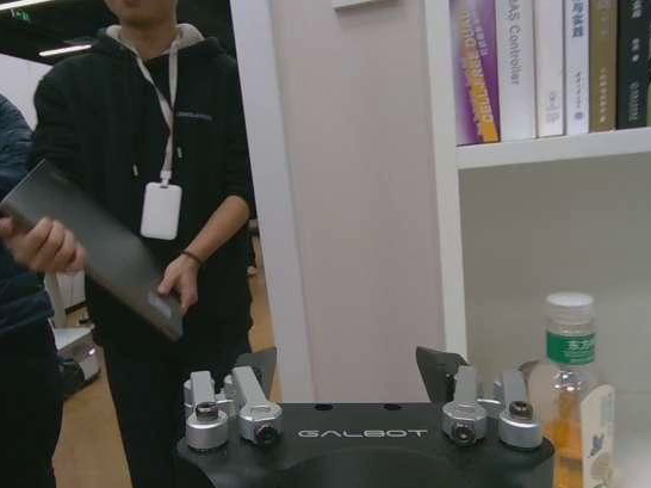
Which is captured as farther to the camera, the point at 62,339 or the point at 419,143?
the point at 62,339

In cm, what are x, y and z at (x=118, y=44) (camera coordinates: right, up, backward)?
(-35.9, 34.6, -81.5)

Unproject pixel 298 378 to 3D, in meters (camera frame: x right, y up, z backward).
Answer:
(-0.041, -0.205, -0.706)

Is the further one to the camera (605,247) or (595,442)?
(605,247)

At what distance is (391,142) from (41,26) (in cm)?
690.6

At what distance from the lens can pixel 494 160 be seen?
0.375 m

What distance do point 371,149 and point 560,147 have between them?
0.297m

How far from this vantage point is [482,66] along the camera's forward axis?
41.7cm

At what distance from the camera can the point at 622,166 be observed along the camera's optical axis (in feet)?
1.882

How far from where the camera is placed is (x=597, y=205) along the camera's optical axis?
58.7cm

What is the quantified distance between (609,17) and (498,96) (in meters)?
0.101

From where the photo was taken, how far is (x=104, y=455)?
6.203 ft

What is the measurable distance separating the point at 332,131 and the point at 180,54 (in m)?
0.370

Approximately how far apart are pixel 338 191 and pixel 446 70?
303 mm

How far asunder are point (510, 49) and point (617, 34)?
82mm

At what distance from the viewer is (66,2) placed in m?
5.911

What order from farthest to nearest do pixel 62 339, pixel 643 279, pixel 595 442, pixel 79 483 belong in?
1. pixel 62 339
2. pixel 79 483
3. pixel 643 279
4. pixel 595 442

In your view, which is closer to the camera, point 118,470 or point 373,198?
point 373,198

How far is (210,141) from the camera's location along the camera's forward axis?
841 mm

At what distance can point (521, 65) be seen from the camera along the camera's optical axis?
41.0cm

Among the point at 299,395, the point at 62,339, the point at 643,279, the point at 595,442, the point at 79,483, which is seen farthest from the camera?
the point at 62,339

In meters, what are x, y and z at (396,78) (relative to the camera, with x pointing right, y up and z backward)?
(0.092, 0.214, -0.609)

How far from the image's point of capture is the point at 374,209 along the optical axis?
64.7cm
